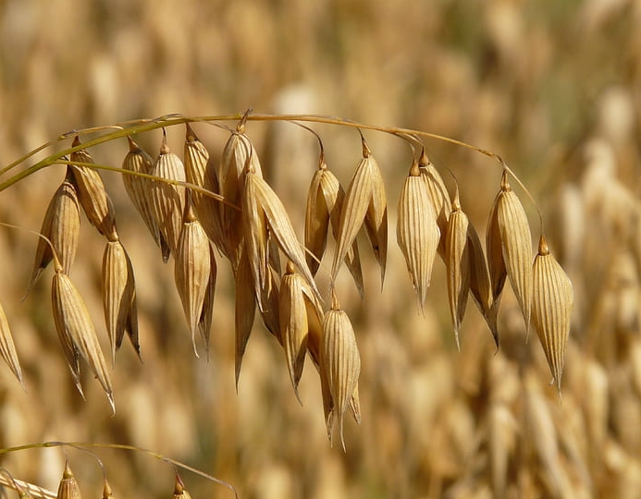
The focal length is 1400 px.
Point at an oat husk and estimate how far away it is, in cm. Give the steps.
Pixel: (510, 247)
Edge pixels: (504, 171), (526, 332)
Apparent span = sqrt((526 - 504)^2 + (332 - 171)^2) = 162 px
Real span: about 2.4 cm
Depth = focal length * real span / apparent span = 1400 * 2.4 / 162 = 20.7 cm
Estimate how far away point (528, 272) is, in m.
0.207
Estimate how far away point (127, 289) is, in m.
0.207
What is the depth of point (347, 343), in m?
0.204
